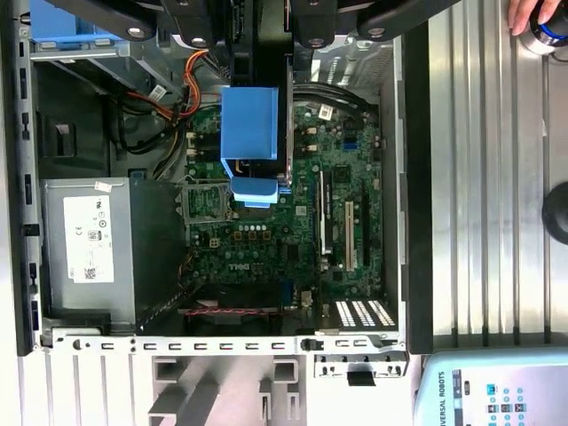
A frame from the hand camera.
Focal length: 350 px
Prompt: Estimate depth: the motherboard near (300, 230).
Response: 17.6 inches

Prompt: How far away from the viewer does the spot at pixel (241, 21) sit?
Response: 5.0 inches

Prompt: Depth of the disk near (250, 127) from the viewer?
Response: 4.8 inches

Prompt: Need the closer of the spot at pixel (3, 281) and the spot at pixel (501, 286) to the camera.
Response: the spot at pixel (3, 281)

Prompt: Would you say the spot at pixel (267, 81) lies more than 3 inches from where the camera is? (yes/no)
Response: yes

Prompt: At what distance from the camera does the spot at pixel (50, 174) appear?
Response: 13.4 inches

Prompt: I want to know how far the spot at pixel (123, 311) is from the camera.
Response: 12.4 inches

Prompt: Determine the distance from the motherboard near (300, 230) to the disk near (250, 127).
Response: 13.0 inches

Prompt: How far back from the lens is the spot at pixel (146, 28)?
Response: 4.2 inches

